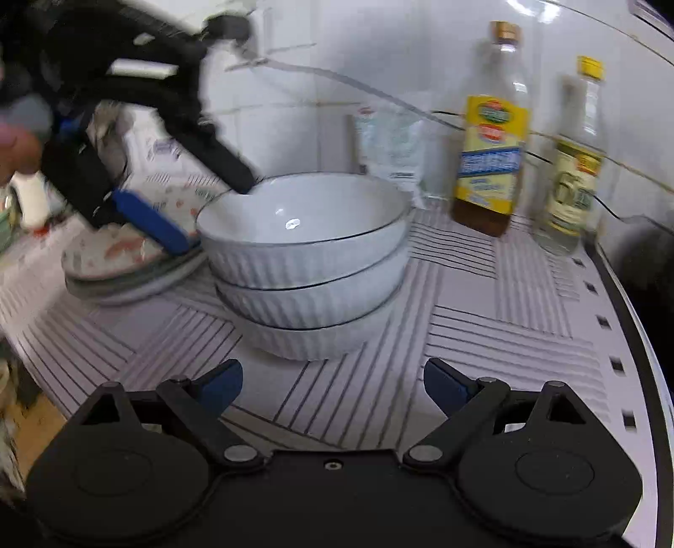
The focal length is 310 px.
lens-to-point at x=447, y=170 distance: 400 mm
est. distance the point at x=192, y=411 to the point at x=529, y=290: 302 mm
oil bottle pixel: x=491, y=139
